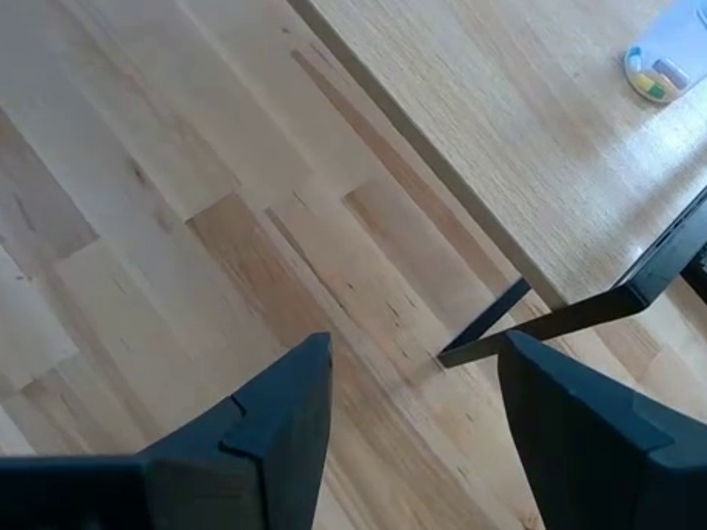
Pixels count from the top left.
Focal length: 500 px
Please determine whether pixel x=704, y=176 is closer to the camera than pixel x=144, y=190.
yes
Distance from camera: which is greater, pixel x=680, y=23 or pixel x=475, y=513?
pixel x=475, y=513
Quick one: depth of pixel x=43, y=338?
28.1 centimetres
